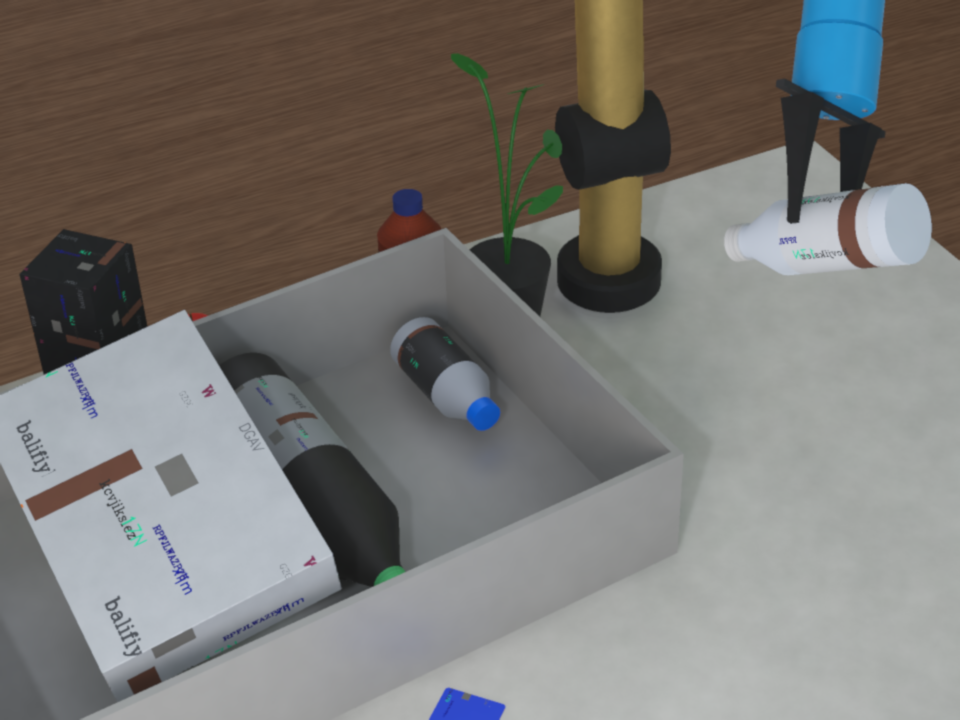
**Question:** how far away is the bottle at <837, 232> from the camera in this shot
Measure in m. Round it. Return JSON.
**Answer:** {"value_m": 1.3}

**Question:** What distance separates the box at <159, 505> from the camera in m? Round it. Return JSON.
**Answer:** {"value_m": 1.4}

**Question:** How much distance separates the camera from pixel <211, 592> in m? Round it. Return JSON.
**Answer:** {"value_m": 1.4}

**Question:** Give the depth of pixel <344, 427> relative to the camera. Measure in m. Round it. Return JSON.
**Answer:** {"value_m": 1.7}

